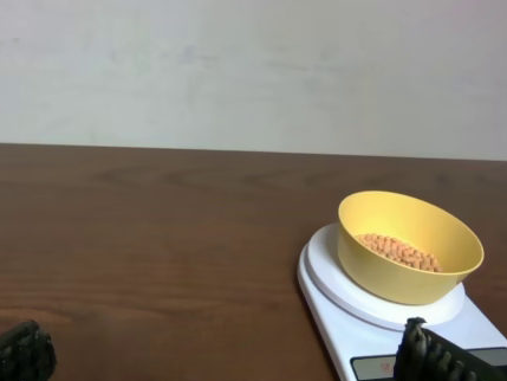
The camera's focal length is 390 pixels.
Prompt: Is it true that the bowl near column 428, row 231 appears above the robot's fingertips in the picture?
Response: yes

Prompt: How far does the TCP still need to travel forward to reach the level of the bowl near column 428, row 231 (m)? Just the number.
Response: 0.250

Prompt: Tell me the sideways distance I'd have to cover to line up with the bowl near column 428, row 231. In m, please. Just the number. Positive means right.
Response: +0.191

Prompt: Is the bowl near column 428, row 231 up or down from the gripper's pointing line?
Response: down

